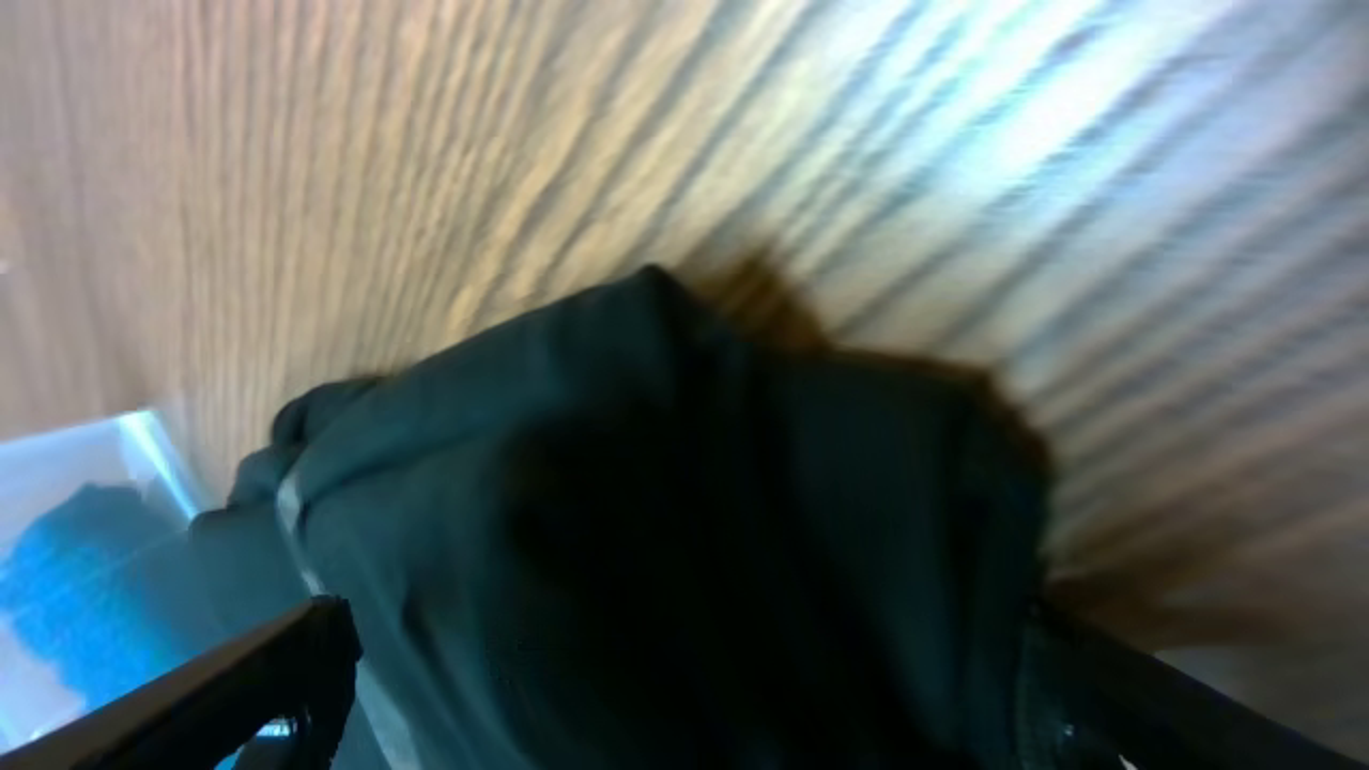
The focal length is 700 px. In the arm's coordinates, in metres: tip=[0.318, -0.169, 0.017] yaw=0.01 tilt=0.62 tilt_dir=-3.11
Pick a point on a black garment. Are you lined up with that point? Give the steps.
Black garment: pixel (668, 533)
Going straight down, the gripper lands at: (686, 627)
Gap right in the image ≈ -0.007 m
Gap up in the image ≈ 0.010 m
Image right, in the arm's axes = (cos(yaw), sin(yaw)) = (cos(0.01), sin(0.01)) = (1.000, 0.010)
Image up, in the arm's axes = (-sin(yaw), cos(yaw)) = (-0.010, 1.000)
Move = gap right × image right + gap up × image up = -0.007 × (1.000, 0.010) + 0.010 × (-0.010, 1.000) = (-0.007, 0.010) m
Goal = tip + move = (0.318, -0.169) + (-0.007, 0.010) = (0.311, -0.159) m
Length of the move = √((-0.007)² + 0.010²) = 0.012 m
Lined up (within 0.02 m)? 0.012 < 0.02, so yes
